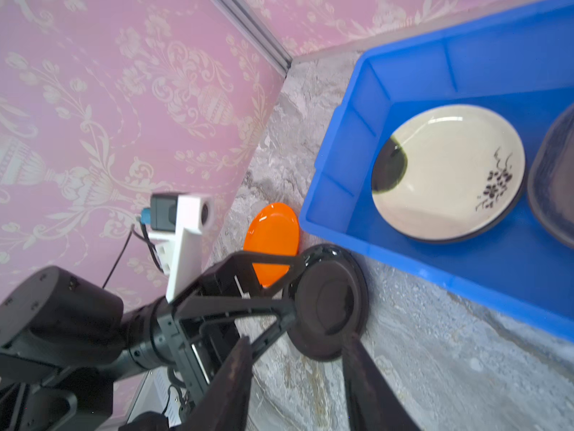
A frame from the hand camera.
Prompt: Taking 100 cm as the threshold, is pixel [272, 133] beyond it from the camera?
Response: No

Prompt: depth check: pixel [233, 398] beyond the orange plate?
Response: No

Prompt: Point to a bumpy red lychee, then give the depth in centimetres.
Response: I don't see any bumpy red lychee in this image.

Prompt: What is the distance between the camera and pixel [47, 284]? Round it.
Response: Looks like 18 cm.

